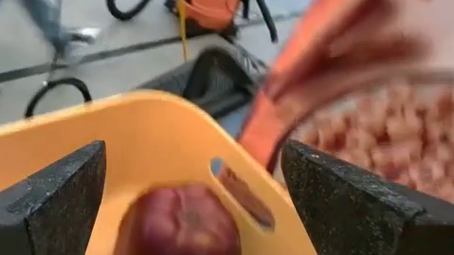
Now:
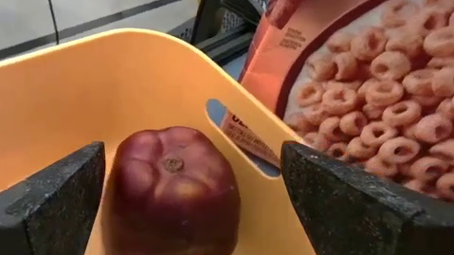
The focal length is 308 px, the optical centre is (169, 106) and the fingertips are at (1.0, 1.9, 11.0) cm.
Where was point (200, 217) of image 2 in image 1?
out of view
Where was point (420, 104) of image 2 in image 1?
[385, 173]
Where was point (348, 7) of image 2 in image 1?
[330, 93]
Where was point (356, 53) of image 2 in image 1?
[335, 128]
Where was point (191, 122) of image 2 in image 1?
[196, 175]
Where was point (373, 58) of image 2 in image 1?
[348, 133]
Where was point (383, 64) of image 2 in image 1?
[355, 139]
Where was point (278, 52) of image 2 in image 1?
[271, 121]
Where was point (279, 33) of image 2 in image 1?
[273, 107]
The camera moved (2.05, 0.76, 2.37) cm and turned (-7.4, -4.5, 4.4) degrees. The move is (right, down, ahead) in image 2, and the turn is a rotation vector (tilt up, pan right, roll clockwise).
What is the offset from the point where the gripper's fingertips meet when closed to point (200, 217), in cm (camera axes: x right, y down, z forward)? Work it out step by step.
In image 1: out of view, so can't triangulate
Estimated depth ≈ 10.2 cm
Right of the camera = (x - centre x) · depth / focal length = (200 - 169) · 10.2 / 308 = 1.0 cm
Down from the camera = (y - centre y) · depth / focal length = (217 - 106) · 10.2 / 308 = 3.7 cm
From the fingertips = (right, down, depth) - fingertips = (1.0, 3.7, 10.2) - (1.0, 1.9, 11.0) = (0.0, 1.8, -0.8) cm
Between the fingers? maybe
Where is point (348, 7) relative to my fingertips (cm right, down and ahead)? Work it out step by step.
In image 1: (330, 93)
Lens distortion: small
Corrected for the turn = (330, 93) rotated by (7.4, 4.5, -4.4) degrees = (362, 37)
Disparity in y = 37 - 7 = 30 px
Pixels from centre = 37 - 106 = -69 px
Depth = (focal length · move down - pixels from centre · move ahead) / disparity = (308 · 0.76 - (-69) · 2.37) / 30 = (234.08 - (-163.53)) / 30 = 397.61 / 30 = 13.3 cm
Right of the camera = (x - centre x) · depth / focal length = (348 - 169) · 13.3 / 308 = 7.7 cm
Down from the camera = (y - centre y) · depth / focal length = (7 - 106) · 13.3 / 308 = -4.3 cm
From the fingertips = (right, down, depth) - fingertips = (7.7, -4.3, 13.3) - (1.0, 1.9, 11.0) = (6.7, -6.2, 2.3) cm
Between the fingers? no
